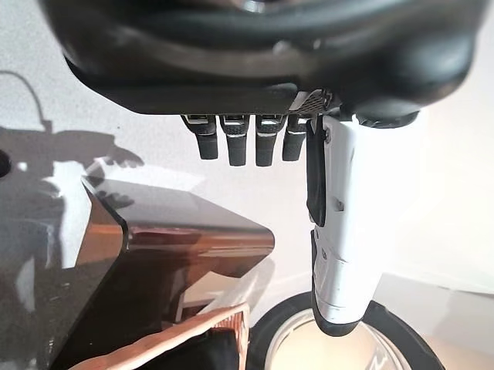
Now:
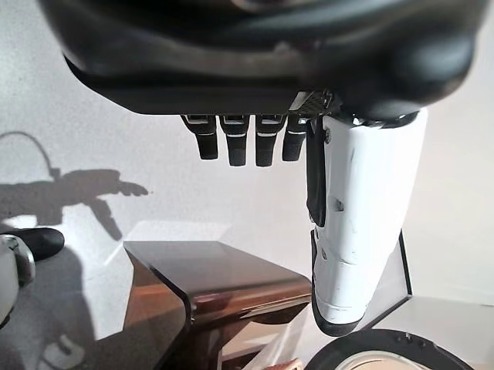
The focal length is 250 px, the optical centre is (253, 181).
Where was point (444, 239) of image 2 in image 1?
[417, 222]
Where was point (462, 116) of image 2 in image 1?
[460, 100]
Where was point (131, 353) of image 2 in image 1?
[84, 288]
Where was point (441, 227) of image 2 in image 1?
[416, 211]
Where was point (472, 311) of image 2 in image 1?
[430, 291]
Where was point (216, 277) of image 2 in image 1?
[169, 216]
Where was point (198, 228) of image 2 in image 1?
[168, 175]
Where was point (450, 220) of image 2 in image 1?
[426, 205]
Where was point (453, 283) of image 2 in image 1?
[417, 264]
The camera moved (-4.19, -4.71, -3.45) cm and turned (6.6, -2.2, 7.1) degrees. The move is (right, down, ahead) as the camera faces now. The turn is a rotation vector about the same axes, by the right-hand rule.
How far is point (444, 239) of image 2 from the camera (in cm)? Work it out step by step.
Match in image 1: (417, 222)
Lens distortion: small
Corrected for the turn = (417, 222) rotated by (-6.6, 2.2, -7.1) degrees = (441, 231)
Parallax in y = 231 - 239 = -8 px, too small to triangulate
Depth by eye ≈ 135.8 cm
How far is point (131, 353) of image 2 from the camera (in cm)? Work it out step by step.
Match in image 1: (84, 288)
Lens distortion: small
Corrected for the turn = (84, 288) rotated by (-6.6, 2.2, -7.1) degrees = (104, 342)
Parallax in x = 104 - 131 = -27 px
Pixels from centre = 104 - 253 = -149 px
Depth = (focal length · move right - pixels from centre · move ahead) / parallax = (250 · (-4.19) - (-149) · (-3.45)) / (-27) = (-1047.5 - 514.05) / (-27) = -1561.55 / (-27) = 57.8 cm
